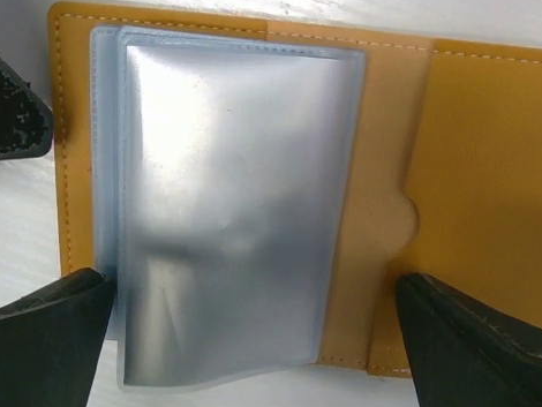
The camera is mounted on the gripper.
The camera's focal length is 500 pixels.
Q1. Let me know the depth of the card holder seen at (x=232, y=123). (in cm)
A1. 13 centimetres

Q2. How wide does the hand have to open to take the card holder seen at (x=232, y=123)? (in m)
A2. 0.07 metres

